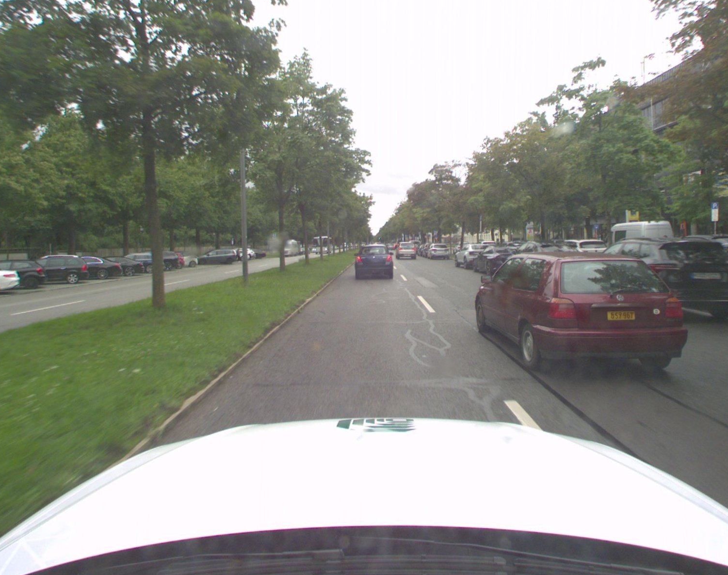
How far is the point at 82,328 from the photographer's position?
826 cm

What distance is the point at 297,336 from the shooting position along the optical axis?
7927 mm

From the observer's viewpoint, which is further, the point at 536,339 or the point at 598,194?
the point at 598,194

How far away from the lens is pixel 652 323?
180 inches

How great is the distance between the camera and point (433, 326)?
28.5 ft

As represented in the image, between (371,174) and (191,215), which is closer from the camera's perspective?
(371,174)

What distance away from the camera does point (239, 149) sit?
34.0ft

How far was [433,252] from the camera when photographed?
144 feet

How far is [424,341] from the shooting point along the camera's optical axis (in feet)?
24.4

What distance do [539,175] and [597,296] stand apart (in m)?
18.2

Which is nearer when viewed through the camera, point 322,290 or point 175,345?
point 175,345

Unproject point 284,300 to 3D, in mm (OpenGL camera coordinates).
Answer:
(-1767, -258, -10560)

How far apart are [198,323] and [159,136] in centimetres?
334

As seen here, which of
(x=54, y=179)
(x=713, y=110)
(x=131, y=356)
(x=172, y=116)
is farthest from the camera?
(x=54, y=179)

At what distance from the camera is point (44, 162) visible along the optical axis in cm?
2968

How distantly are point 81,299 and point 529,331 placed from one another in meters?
16.1

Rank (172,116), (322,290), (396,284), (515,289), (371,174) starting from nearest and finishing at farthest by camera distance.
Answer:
(515,289) → (172,116) → (322,290) → (396,284) → (371,174)

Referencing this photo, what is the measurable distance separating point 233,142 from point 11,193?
68.5 ft

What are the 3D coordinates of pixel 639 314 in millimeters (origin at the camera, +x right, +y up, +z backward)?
(2645, -245, -4529)

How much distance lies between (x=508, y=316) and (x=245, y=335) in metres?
3.80

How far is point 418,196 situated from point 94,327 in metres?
50.3

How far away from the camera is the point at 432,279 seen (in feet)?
64.4

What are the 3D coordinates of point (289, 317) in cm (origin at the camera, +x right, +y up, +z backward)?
(-151, -57, -971)
